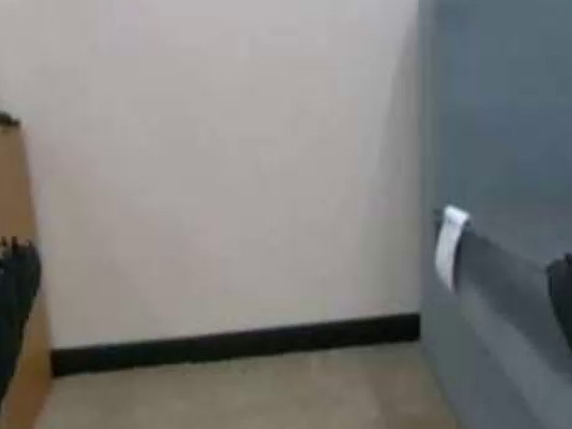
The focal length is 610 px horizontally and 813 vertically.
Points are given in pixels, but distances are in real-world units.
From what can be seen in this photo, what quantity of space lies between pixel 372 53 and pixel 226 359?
579 mm

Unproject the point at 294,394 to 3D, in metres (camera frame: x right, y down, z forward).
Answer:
(0.014, 0.268, 1.193)

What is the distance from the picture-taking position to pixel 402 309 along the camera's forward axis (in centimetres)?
135.8

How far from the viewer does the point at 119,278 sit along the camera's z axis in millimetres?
1298

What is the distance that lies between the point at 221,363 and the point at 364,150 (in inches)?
18.15

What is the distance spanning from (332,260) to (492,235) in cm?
51.3

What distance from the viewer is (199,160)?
1280 millimetres

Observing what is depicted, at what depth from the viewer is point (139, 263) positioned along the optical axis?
129.8 cm

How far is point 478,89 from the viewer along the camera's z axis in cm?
114.4

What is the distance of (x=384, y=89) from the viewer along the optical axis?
128.8 centimetres

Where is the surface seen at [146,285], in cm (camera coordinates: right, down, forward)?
(-30.7, 11.8, 130.6)

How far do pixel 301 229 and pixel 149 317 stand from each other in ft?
1.195

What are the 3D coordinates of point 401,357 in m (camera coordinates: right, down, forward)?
(0.243, 0.229, 1.302)

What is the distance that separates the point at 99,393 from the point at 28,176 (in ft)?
1.217

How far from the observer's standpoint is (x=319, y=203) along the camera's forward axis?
131.1 cm

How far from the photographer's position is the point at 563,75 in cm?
113.5

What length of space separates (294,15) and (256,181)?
0.265 meters

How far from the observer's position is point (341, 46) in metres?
1.270
